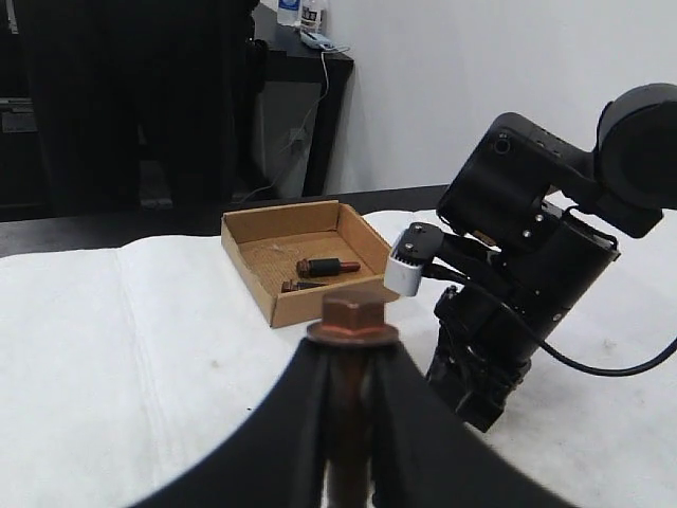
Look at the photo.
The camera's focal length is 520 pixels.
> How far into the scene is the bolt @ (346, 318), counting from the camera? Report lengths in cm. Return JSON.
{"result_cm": 10.7}
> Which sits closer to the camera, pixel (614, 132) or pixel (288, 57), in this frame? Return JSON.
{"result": "pixel (614, 132)"}
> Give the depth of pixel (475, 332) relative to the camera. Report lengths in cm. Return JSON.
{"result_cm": 34.7}
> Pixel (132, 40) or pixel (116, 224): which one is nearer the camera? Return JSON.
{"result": "pixel (116, 224)"}
